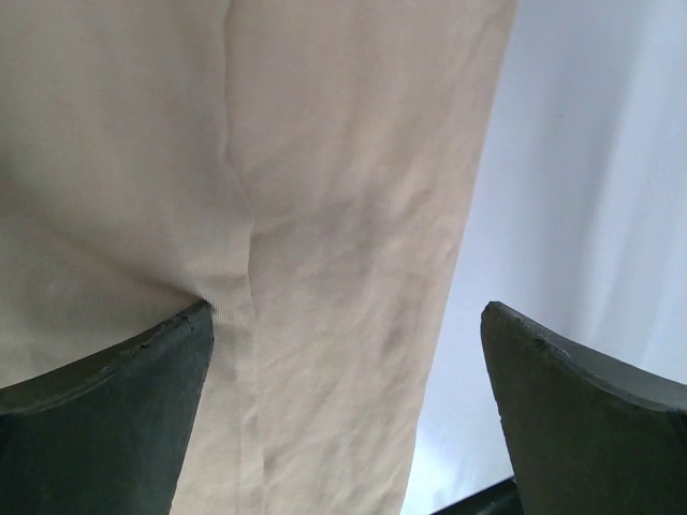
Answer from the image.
the surface at (646, 159) depth value	282 mm.
the surface at (492, 495) camera range	319 mm.
camera range to the surface at (571, 49)	211 mm.
the surface at (248, 72) range from camera	136 mm.
farther object (the surface at (469, 472) | the surface at (575, 443))	The surface at (469, 472).
depth reading for the surface at (83, 449)	79 mm.
the surface at (571, 49)–the surface at (575, 443) distance	191 mm.
measured distance the surface at (83, 449) to the surface at (469, 472)	267 mm.
